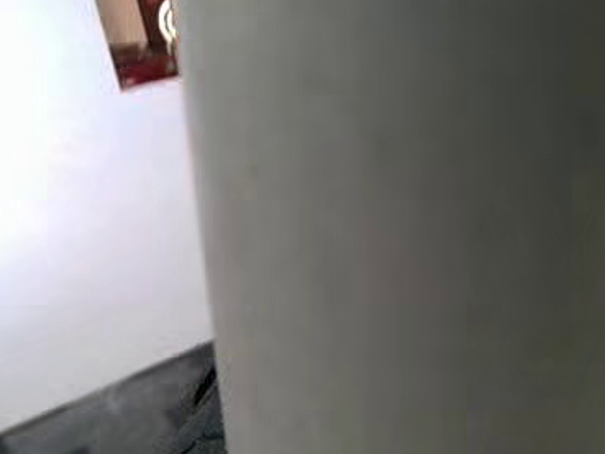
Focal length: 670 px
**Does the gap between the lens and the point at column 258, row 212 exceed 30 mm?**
yep

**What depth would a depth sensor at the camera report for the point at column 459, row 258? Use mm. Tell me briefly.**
About 45 mm.

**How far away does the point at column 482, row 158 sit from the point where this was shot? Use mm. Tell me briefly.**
Somewhere near 42 mm.

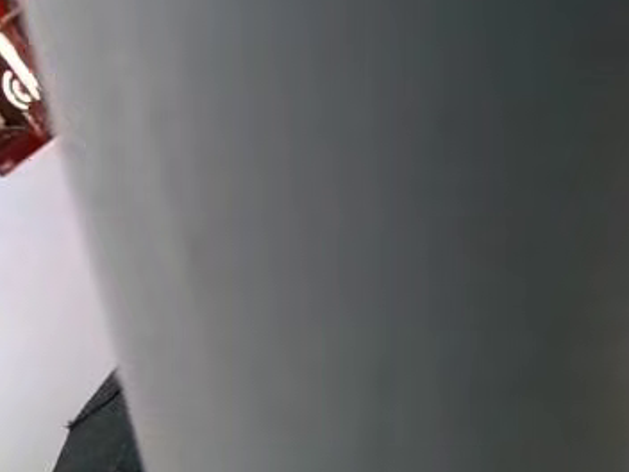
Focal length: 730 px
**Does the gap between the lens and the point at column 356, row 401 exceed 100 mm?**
nope

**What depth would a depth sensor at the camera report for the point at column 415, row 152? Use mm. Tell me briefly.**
About 47 mm.

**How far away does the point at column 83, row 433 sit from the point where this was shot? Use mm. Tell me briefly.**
Somewhere near 77 mm.

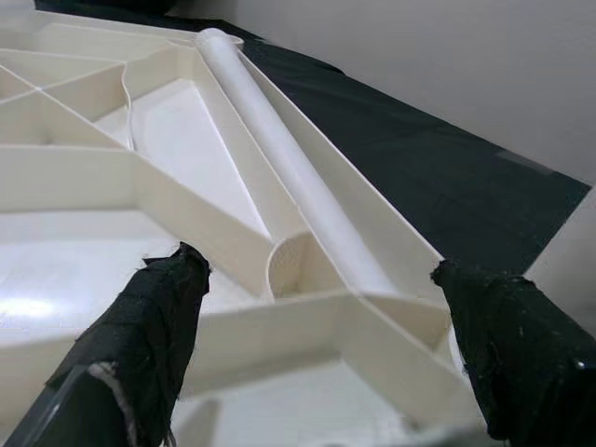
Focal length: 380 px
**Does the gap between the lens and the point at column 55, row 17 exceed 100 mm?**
yep

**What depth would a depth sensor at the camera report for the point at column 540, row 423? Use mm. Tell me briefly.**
About 65 mm.

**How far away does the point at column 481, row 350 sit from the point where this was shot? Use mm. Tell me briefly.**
Somewhere near 82 mm.

